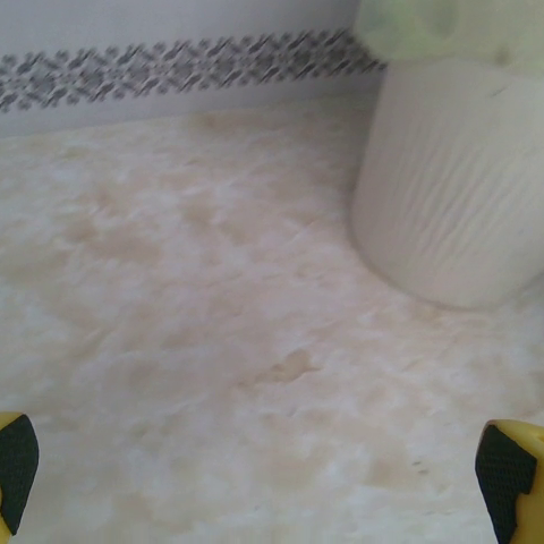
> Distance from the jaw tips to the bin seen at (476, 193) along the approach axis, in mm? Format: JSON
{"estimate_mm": 279}
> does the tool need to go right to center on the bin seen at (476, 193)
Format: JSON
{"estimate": true}
